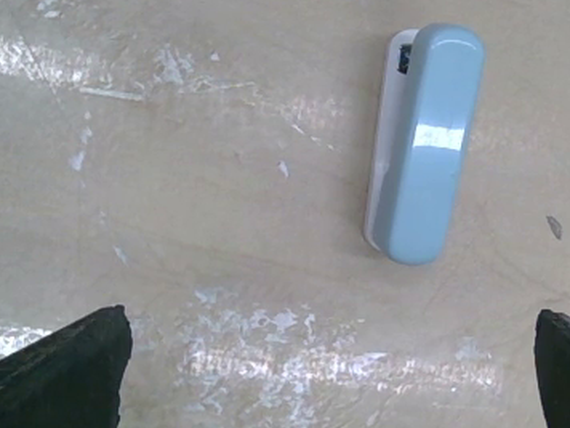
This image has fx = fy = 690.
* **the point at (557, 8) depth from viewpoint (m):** 0.337
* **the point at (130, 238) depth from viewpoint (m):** 0.315
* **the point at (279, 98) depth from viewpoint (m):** 0.319
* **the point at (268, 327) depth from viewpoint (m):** 0.330
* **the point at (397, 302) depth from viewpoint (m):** 0.340
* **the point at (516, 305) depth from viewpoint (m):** 0.351
